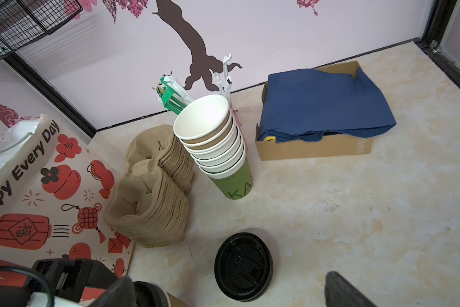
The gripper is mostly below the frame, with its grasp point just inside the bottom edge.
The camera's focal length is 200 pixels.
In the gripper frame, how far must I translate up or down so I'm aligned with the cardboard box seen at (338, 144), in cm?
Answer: 3.2 centimeters down.
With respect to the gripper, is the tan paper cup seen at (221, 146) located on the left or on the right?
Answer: Left.
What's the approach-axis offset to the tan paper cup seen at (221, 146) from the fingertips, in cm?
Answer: About 20.8 centimeters.
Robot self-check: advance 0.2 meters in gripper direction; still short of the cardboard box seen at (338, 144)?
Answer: Yes.
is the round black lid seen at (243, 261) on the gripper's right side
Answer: Yes.
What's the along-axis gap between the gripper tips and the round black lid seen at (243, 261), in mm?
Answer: About 166 millimeters.
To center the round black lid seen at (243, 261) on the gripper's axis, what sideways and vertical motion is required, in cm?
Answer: 2.1 centimeters right, 17.5 centimeters down.
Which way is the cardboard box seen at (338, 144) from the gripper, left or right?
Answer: Right.
